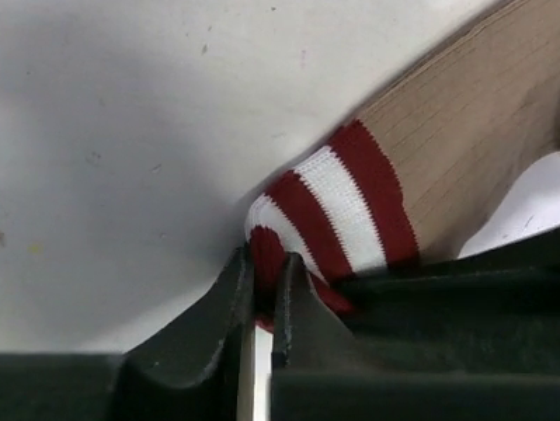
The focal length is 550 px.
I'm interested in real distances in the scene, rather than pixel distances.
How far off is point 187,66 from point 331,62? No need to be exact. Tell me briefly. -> Somewhere around 4 cm.
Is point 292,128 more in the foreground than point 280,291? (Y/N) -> N
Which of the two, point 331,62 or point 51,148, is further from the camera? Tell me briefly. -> Farther: point 331,62
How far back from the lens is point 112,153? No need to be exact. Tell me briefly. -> About 11 cm.
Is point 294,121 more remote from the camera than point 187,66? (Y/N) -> Y
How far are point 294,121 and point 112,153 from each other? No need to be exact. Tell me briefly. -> About 4 cm, straight-line.
